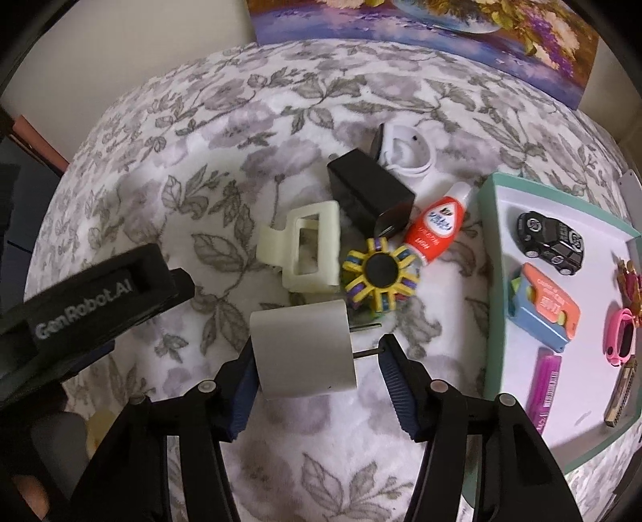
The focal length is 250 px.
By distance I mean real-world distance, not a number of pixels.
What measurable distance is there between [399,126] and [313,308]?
16.0cm

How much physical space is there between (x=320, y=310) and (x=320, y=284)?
3.3 cm

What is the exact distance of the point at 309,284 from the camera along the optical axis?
134 millimetres

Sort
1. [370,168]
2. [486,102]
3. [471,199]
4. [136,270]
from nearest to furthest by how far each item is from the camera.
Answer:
1. [136,270]
2. [370,168]
3. [471,199]
4. [486,102]

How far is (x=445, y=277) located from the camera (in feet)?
0.49

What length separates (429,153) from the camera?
15.6 centimetres

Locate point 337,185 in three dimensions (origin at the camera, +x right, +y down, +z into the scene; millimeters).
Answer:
(11, -57, 146)

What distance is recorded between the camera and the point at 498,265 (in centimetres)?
12.0

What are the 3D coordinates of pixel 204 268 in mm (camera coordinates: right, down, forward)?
(-88, -6, 174)

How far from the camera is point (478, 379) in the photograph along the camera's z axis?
12.8 cm

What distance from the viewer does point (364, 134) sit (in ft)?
0.61

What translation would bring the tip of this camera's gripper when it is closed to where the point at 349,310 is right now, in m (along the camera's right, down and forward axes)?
(0.017, -0.015, 0.023)

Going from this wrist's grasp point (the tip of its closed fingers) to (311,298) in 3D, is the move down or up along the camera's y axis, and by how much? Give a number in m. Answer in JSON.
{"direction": "up", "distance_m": 0.022}

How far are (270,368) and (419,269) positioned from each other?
111 millimetres

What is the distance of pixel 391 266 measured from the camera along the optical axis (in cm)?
11.5

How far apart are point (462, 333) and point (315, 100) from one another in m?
0.24

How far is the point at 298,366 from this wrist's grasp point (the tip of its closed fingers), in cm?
3.5

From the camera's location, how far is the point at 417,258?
0.14 metres

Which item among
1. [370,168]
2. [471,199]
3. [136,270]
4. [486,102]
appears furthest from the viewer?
[486,102]

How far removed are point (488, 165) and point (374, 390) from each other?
0.20m

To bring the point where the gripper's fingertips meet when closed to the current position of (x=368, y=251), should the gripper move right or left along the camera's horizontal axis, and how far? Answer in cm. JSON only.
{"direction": "right", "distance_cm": 2.3}

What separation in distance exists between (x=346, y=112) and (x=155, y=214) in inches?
8.19

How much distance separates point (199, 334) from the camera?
16.1cm

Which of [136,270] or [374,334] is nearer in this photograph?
[136,270]

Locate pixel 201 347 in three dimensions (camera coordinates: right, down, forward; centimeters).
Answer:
(-8.6, 5.2, 15.9)

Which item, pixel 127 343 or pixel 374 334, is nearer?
pixel 374 334

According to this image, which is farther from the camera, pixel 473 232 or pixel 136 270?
pixel 473 232
